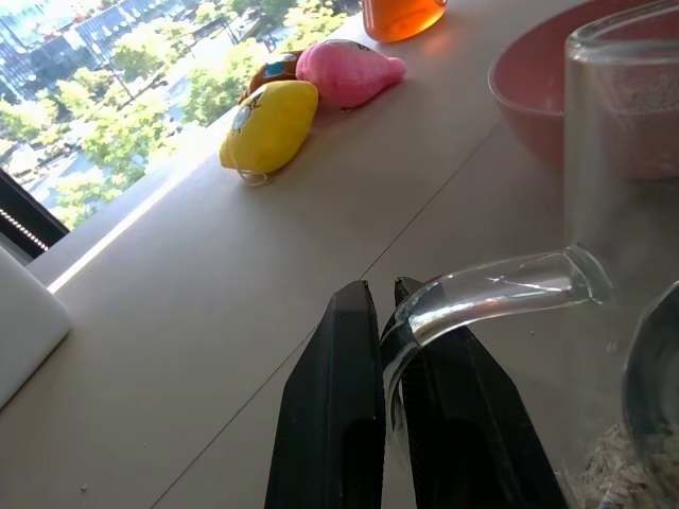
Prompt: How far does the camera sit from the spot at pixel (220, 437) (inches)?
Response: about 7.4 inches

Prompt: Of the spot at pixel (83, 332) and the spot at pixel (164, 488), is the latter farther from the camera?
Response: no

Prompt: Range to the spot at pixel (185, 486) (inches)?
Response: about 7.0 inches

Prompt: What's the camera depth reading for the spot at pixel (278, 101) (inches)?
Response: about 14.0 inches

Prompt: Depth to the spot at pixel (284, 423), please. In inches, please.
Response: about 2.5 inches

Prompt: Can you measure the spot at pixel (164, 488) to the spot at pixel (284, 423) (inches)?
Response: about 6.2 inches

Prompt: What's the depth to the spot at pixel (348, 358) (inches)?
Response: about 2.6 inches

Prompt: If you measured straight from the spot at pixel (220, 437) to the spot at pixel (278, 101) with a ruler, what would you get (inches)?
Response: about 10.6 inches

